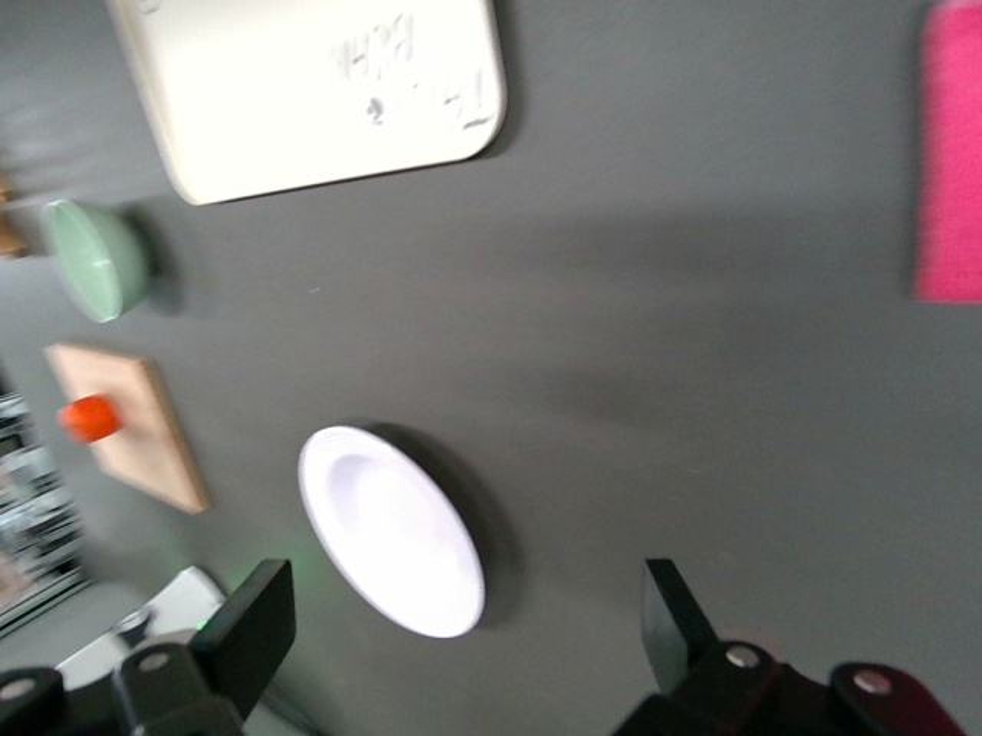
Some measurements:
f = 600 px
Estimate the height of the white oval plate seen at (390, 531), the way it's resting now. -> 3.6 cm
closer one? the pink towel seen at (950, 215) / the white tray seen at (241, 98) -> the pink towel
